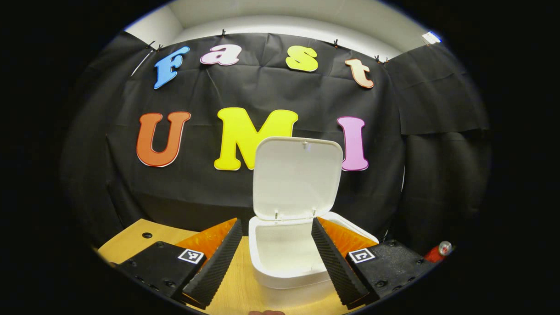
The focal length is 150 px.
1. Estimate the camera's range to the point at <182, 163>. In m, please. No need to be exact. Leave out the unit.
0.47
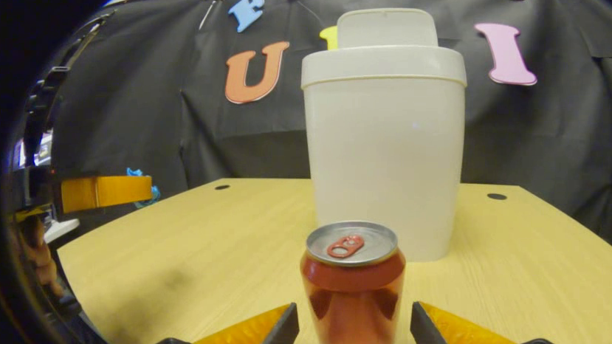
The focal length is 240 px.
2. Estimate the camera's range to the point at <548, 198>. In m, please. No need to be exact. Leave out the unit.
0.45
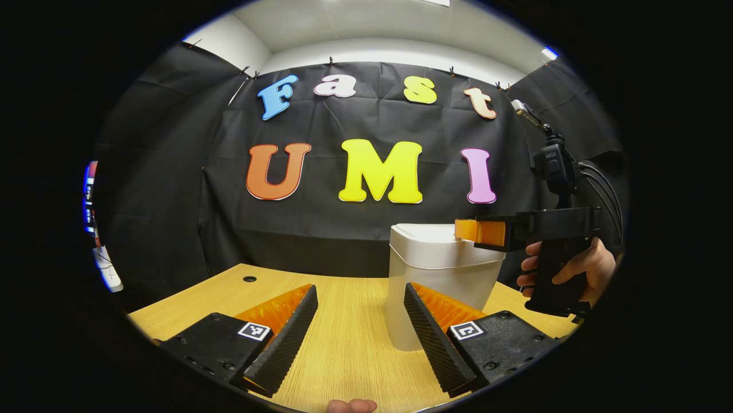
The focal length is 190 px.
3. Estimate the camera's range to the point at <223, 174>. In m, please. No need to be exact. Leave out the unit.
0.61
